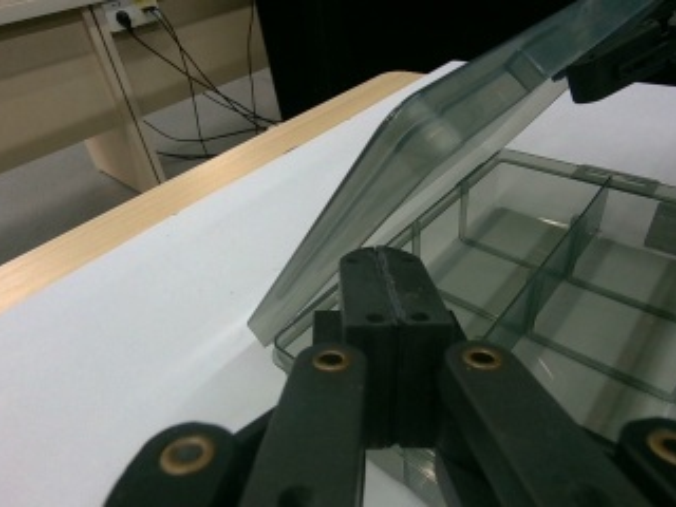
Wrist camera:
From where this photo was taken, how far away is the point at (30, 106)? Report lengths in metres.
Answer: 1.324
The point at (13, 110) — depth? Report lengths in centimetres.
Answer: 129.8
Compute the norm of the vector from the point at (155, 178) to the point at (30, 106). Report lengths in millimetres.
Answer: 450
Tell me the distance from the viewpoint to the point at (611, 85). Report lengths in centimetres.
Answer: 22.4
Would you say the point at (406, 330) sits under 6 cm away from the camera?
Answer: no
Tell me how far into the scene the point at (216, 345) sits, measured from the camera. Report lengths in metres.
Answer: 0.242
